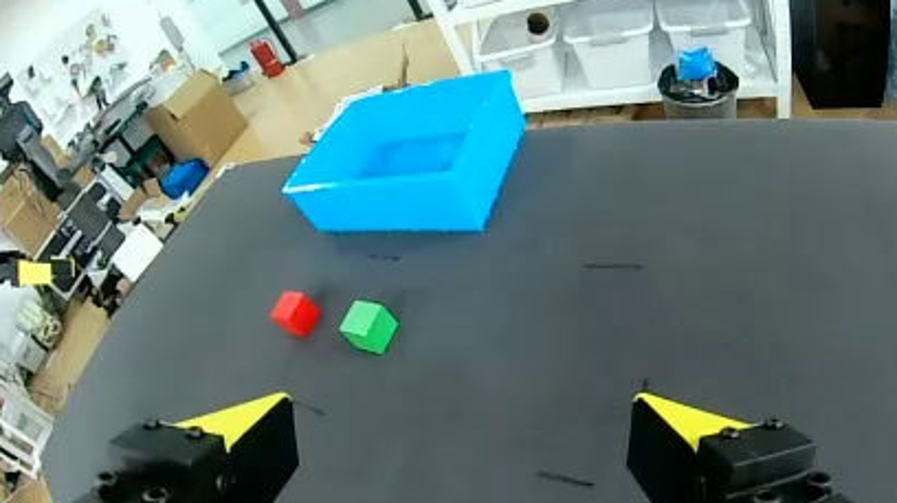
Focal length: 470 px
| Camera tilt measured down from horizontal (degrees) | 41° |
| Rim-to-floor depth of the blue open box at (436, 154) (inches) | 2.7 in |
